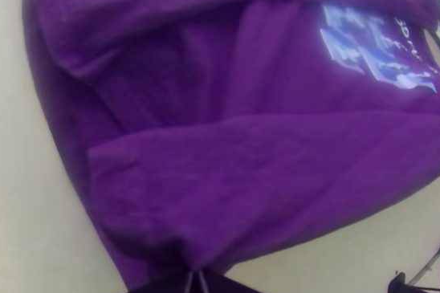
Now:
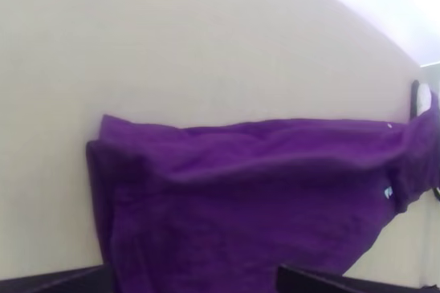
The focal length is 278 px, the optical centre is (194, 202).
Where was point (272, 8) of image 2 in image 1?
out of view
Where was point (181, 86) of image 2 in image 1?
out of view
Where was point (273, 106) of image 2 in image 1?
out of view
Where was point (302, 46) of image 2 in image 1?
out of view
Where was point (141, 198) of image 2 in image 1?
[65, 7]
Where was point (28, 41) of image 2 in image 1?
out of view
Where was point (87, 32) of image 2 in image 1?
out of view
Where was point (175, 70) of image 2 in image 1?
out of view
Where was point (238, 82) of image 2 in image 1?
out of view
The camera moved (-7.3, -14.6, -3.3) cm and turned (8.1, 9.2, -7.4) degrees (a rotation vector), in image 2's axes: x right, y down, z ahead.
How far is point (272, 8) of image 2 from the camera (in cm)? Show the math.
In image 1: out of view, so can't triangulate
Depth by eye ≈ 27.9 cm
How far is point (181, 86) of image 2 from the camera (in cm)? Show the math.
In image 1: out of view, so can't triangulate
Depth by eye ≈ 22.6 cm
